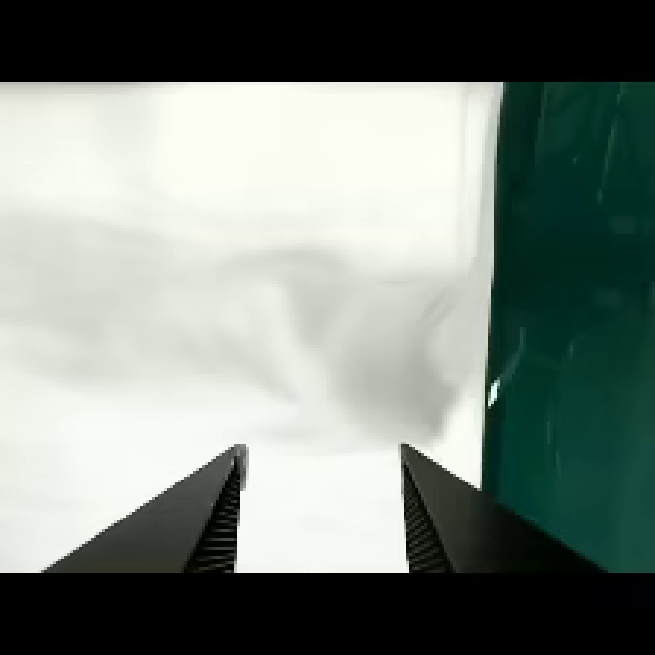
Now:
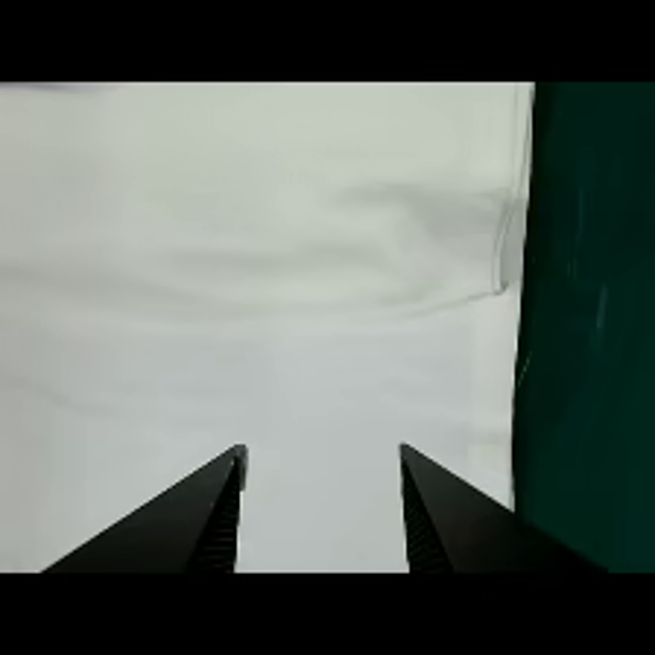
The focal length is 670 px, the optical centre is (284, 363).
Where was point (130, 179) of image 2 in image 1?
out of view
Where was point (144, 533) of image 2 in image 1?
on the gripper
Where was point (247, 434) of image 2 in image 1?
hidden
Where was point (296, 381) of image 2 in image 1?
hidden
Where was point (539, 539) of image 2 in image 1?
on the gripper
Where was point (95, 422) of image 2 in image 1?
out of view
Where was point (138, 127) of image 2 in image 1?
out of view
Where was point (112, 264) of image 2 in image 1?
out of view
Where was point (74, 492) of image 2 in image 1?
out of view
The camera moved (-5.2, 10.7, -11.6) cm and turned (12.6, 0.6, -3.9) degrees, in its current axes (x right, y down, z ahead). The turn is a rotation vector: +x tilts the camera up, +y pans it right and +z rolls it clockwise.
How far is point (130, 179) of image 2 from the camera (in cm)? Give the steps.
Same point in image 1: out of view, so can't triangulate
Depth ≈ 39.1 cm
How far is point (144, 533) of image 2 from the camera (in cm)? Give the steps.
Same point in image 1: it moves with the camera, so can't triangulate
Depth ≈ 11.6 cm
